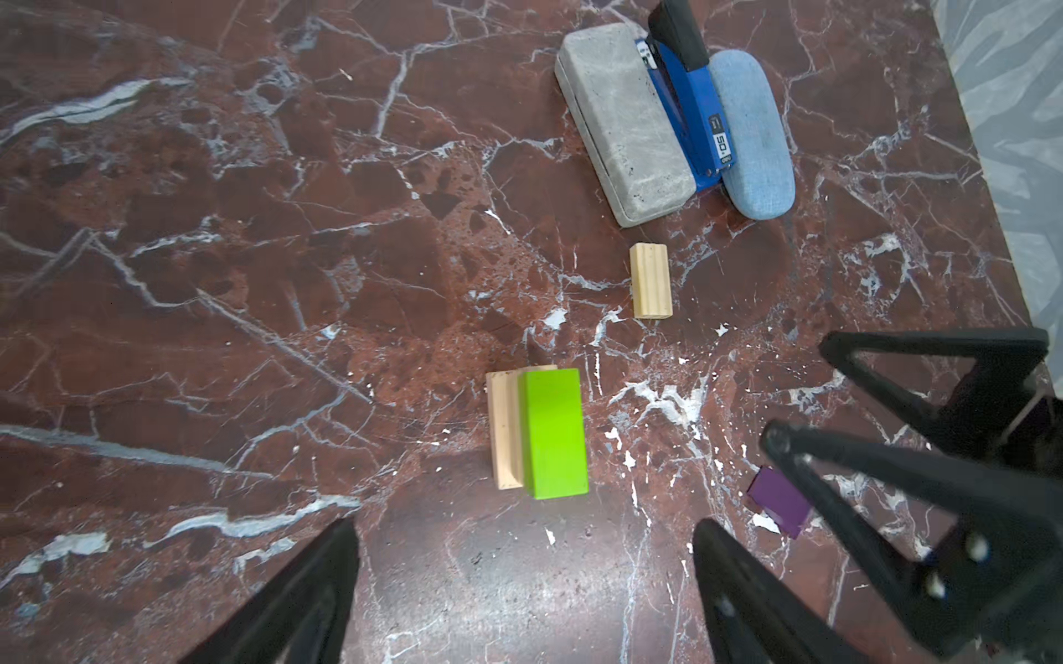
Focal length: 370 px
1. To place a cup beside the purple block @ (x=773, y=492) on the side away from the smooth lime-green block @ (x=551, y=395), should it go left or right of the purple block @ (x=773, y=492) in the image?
right
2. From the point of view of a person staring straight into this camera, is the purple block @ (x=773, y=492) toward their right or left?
left
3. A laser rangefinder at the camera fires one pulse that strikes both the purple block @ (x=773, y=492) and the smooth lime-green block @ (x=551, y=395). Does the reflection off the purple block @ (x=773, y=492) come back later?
yes
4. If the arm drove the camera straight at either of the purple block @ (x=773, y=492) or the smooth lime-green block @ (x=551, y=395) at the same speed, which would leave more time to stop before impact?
the purple block
